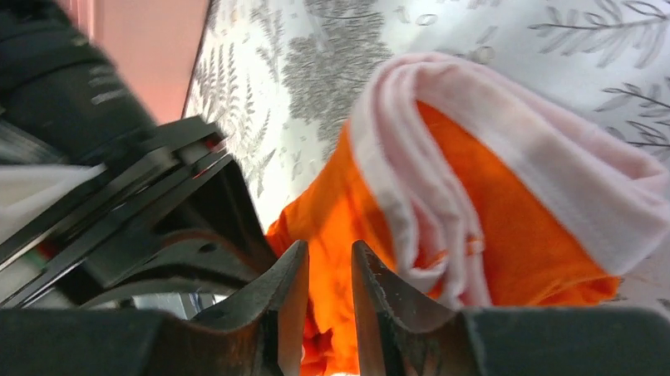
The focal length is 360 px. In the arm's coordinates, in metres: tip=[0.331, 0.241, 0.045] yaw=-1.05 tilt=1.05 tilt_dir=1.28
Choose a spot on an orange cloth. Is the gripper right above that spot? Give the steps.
Orange cloth: at (334, 216)
Going straight down, the gripper lands at: (393, 230)
Gap right in the picture: about -0.017 m
Gap up in the picture: about 0.008 m
Picture right, in the arm's axes = (cos(yaw), sin(yaw)) = (cos(-1.05), sin(-1.05)) = (0.498, -0.867)
Picture up, in the arm's axes = (-sin(yaw), cos(yaw)) = (0.867, 0.498)
Move = gap right * picture right + gap up * picture up = -0.017 * (0.498, -0.867) + 0.008 * (0.867, 0.498) = (-0.002, 0.019) m
Target = tip + move = (0.331, 0.241) + (-0.002, 0.019) = (0.329, 0.260) m
Length of the move = sqrt((-0.002)^2 + 0.019^2) = 0.019 m
Lined up (within 0.02 m)? 0.019 < 0.02, so yes
